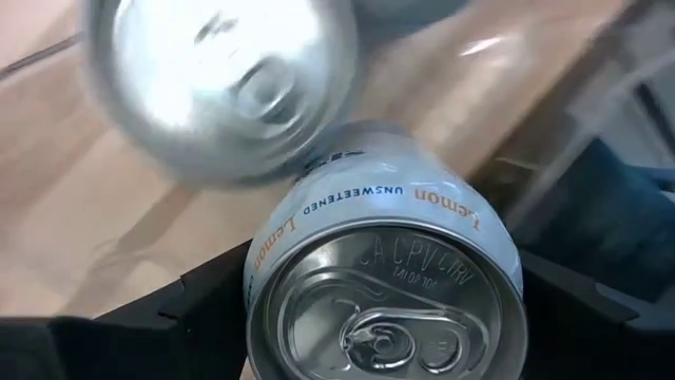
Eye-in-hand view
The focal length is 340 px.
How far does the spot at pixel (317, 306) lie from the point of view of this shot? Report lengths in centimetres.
Looks like 7.1 cm.

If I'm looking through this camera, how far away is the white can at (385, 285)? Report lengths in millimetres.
Looks like 70 mm.

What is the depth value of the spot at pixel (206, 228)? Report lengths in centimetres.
Maybe 21.0 cm.

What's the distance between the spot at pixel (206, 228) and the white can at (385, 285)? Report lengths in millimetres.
I get 167 mm.

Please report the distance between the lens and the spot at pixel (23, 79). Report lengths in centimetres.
Maybe 17.0 cm.

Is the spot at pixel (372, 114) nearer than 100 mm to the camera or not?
no

